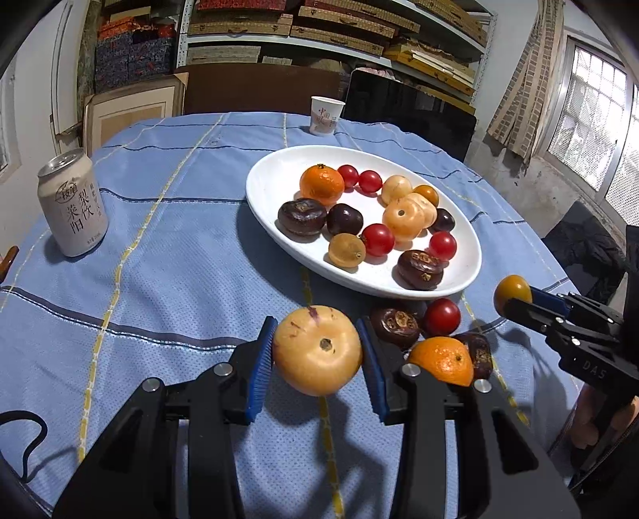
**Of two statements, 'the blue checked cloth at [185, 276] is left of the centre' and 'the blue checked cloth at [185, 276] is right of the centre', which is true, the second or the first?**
The first.

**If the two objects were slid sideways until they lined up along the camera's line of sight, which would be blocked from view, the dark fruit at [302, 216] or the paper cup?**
The paper cup.

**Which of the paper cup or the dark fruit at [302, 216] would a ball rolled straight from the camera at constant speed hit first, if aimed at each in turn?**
The dark fruit.

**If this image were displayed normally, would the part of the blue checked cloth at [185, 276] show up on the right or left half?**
Left.

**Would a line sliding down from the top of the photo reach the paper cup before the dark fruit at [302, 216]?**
Yes.

